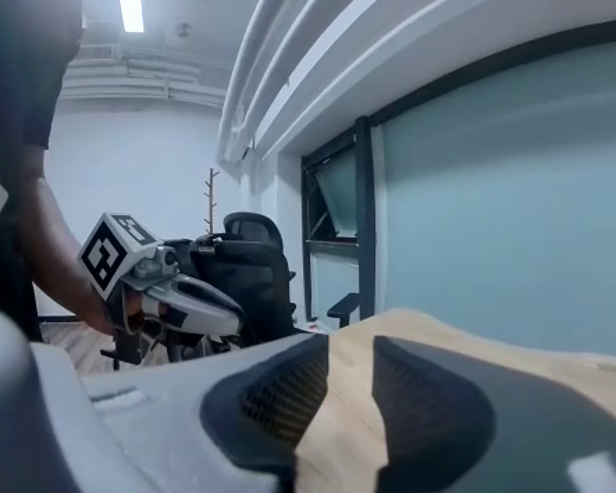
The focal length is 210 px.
> The surface at <299, 340> — depth? Report lengths in meters. Number only.
0.11
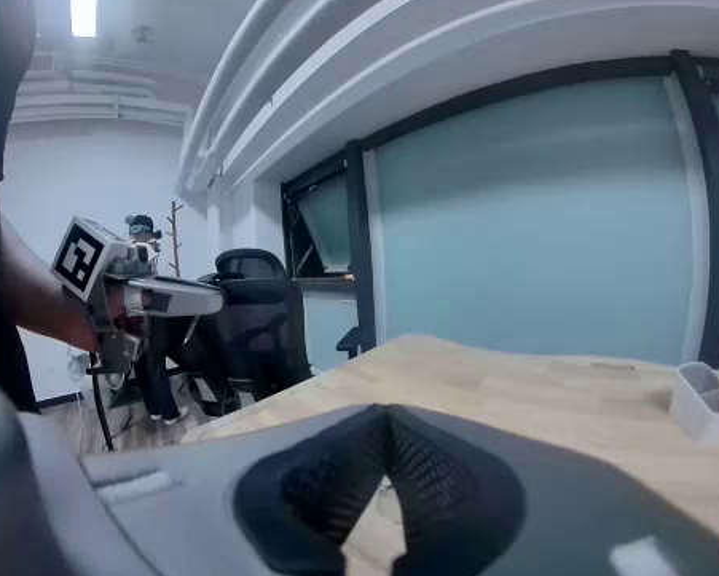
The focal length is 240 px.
> The surface at <171, 318> — depth? Report lengths in meters. Number only.
0.25
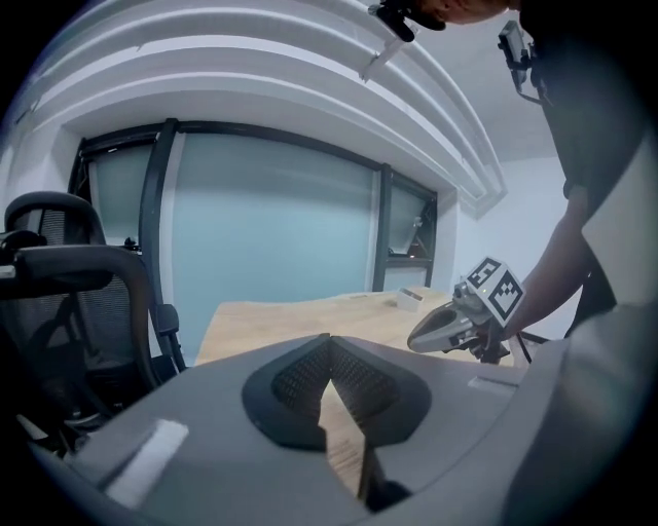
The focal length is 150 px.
> The surface at <206, 248> — depth? Report lengths in meters. Number only.
0.85
